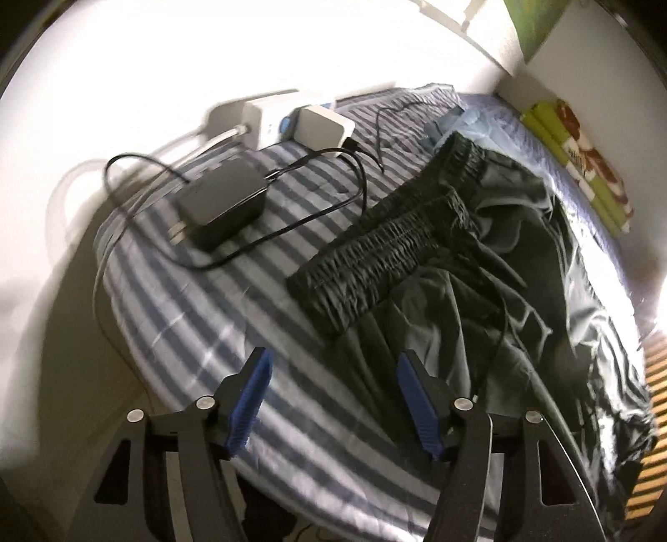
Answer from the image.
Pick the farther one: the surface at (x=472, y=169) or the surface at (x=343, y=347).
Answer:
The surface at (x=472, y=169)
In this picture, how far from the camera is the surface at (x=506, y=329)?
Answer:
0.186m
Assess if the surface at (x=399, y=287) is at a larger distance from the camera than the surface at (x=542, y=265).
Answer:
No
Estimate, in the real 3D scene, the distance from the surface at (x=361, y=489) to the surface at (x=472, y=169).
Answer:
0.338m
